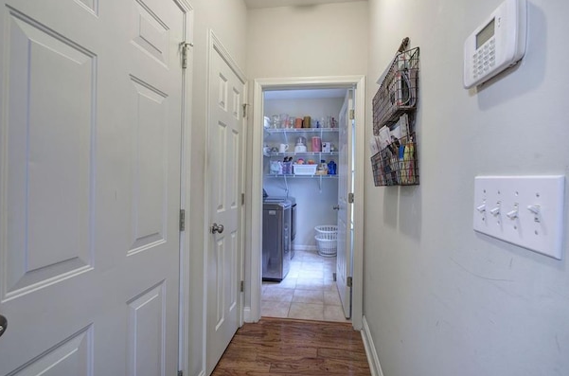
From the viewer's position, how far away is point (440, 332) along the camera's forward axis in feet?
2.48

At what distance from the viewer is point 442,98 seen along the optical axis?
765 millimetres

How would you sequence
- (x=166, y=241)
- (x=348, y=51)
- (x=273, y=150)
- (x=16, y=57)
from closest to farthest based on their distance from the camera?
1. (x=16, y=57)
2. (x=166, y=241)
3. (x=348, y=51)
4. (x=273, y=150)

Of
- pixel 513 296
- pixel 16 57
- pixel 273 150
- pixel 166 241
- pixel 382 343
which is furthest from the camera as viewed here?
pixel 273 150

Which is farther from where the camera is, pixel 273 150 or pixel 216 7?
pixel 273 150

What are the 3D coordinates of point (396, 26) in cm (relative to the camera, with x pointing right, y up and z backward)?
(56, 81, -126)

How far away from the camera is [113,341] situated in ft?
2.84

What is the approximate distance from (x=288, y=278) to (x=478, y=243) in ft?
9.37

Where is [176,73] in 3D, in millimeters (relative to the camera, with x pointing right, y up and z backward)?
(-489, 523, -1175)

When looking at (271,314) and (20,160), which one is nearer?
(20,160)

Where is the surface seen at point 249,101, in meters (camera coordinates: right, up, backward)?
(-0.29, 0.73, -2.15)

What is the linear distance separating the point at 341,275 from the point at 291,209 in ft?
4.31

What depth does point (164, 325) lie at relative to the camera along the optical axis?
114cm

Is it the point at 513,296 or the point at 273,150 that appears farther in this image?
the point at 273,150

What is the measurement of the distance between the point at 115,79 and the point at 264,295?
241 cm

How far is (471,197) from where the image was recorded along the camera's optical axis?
60 centimetres

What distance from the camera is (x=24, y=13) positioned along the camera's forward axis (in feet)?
1.93

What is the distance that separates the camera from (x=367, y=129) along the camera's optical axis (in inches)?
77.3

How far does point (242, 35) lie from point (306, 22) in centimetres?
55

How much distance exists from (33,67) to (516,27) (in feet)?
3.28

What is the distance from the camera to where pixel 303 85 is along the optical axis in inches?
83.5

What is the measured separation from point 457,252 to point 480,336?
7.5 inches

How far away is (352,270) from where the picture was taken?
213 centimetres
